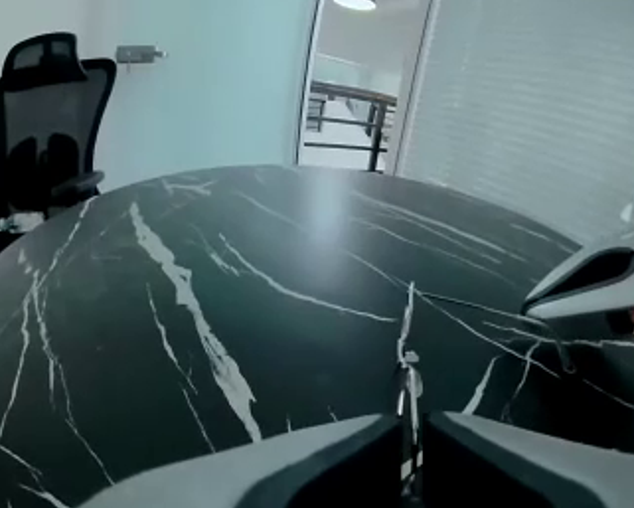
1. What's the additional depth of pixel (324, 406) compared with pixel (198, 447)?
Roughly 21 mm.
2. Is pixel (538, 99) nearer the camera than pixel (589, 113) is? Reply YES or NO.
NO.
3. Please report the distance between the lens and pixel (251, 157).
Roughly 1653 mm.
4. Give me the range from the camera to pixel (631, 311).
Roughly 108 mm.
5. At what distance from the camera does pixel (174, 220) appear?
Roughly 352 mm.
